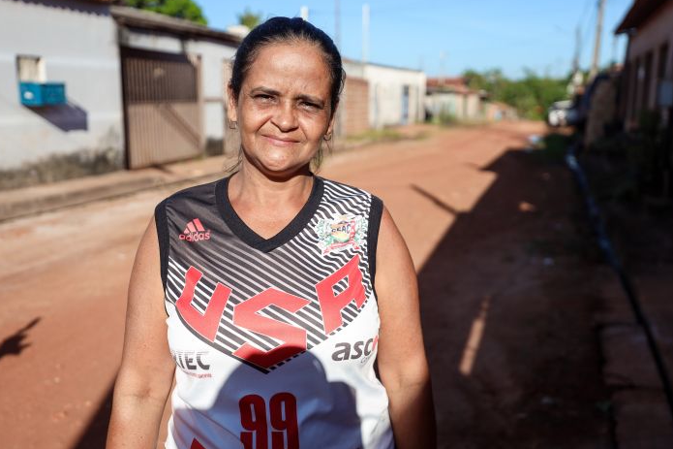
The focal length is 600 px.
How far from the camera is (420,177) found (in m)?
12.7

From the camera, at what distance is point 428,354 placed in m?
4.19

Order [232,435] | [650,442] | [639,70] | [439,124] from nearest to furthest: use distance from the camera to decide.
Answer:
[232,435] → [650,442] → [639,70] → [439,124]

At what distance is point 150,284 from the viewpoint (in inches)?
58.8

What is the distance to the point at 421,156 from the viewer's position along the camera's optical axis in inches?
686

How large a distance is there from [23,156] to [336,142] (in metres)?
11.5

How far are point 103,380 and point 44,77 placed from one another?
8.23 metres

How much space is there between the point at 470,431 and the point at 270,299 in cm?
225

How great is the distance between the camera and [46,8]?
1018 cm

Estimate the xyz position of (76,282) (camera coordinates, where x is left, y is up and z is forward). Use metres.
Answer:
(2.45, -0.55, 5.60)

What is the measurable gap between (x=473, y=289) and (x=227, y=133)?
38.0ft

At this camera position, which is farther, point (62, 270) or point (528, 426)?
point (62, 270)

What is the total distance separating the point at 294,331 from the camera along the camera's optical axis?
1.42 metres

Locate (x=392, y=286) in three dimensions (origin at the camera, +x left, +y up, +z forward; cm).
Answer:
(-14, -16, 154)

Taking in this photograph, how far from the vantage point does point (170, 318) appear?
148 centimetres

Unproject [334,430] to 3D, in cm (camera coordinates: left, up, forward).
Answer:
(0, -50, 145)

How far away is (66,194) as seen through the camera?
9446 mm

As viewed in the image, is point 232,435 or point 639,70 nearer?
point 232,435

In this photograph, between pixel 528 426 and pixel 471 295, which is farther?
pixel 471 295

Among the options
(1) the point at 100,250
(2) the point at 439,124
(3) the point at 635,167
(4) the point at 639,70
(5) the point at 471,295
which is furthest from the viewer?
(2) the point at 439,124

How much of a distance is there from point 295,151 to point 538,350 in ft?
10.8

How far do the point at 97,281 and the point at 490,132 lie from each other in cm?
2615

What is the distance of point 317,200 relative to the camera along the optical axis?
160 centimetres
